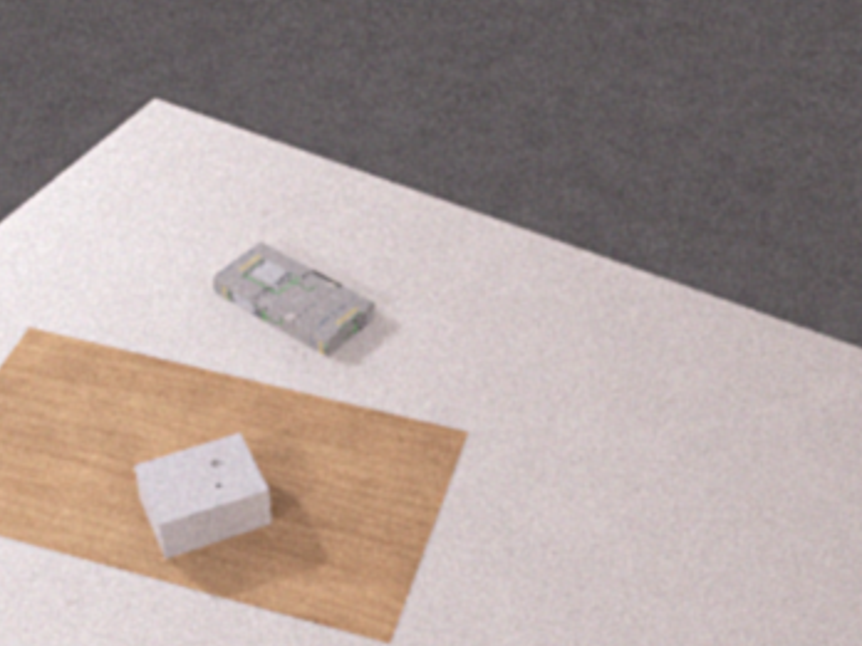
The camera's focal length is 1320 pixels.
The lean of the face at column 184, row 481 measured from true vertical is 90 deg.
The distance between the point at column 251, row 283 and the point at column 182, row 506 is 10.7 inches.
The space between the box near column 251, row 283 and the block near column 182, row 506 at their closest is 5.5 inches.
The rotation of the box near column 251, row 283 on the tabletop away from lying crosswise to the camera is 37 deg.
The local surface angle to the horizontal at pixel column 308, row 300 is 0 deg.
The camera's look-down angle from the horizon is 42 deg.
